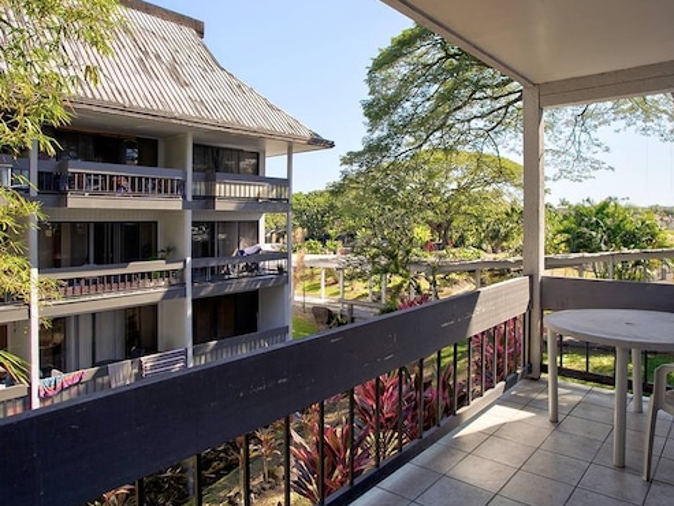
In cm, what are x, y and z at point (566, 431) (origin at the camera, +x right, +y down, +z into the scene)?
(138, 107, 280)

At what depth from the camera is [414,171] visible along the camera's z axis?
10669 millimetres

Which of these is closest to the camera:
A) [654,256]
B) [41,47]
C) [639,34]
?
[639,34]

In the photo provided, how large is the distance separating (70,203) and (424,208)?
7.36 m

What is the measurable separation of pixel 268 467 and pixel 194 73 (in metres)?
9.62

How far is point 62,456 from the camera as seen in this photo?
1134 millimetres

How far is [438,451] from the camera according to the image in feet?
8.48

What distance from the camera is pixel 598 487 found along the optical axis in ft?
7.21

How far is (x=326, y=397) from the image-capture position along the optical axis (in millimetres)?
1851

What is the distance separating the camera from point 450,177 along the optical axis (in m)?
11.1

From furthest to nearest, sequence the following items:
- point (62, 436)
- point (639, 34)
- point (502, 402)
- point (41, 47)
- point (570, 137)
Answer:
point (570, 137), point (41, 47), point (502, 402), point (639, 34), point (62, 436)

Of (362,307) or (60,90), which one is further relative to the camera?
(362,307)

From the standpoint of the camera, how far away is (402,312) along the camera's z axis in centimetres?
229

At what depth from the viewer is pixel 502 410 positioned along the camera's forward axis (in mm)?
3111

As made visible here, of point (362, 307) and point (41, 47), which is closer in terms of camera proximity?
point (41, 47)

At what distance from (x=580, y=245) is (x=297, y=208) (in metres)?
16.6

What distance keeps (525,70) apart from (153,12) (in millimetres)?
12551

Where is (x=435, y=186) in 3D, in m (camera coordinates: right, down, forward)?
(2.34, -1.57, 11.08)

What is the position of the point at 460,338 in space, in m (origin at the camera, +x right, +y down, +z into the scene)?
(0.72, 0.50, 2.74)

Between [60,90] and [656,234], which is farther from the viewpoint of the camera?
[656,234]

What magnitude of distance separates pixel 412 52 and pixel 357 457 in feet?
29.7

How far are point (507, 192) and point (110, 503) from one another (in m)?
9.70

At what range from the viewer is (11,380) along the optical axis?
9.39 m
